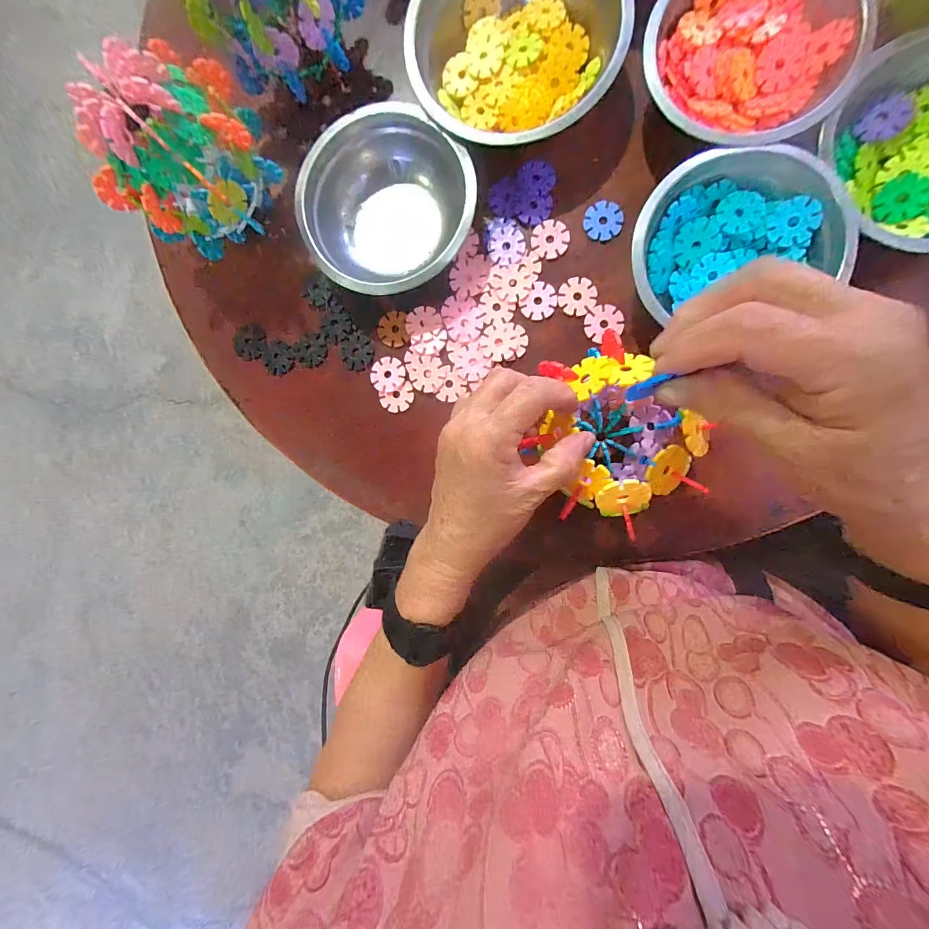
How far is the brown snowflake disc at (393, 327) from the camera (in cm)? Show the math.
Edges: (393, 310), (393, 348)
Physical size ≈ 3.4 cm
Size in the image = 348 − 310 = 38 px
Focal length ≈ 400 px
Depth = focal length × physical size ÷ size in the image = 400 × 3.4 ÷ 38 = 35.8 cm
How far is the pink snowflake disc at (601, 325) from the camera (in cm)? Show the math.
Edges: (583, 324), (624, 324)
Physical size ≈ 3.5 cm
Size in the image = 624 − 583 = 41 px
Depth = focal length × physical size ÷ size in the image = 400 × 3.5 ÷ 41 = 34.1 cm
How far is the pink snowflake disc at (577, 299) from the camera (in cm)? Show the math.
Edges: (557, 296), (597, 296)
Physical size ≈ 3.4 cm
Size in the image = 597 − 557 = 40 px
Depth = focal length × physical size ÷ size in the image = 400 × 3.4 ÷ 40 = 34.0 cm
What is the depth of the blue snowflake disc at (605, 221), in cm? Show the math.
Edges: (604, 199), (604, 243)
Physical size ≈ 3.7 cm
Size in the image = 243 − 199 = 44 px
Depth = focal length × physical size ÷ size in the image = 400 × 3.7 ÷ 44 = 33.6 cm
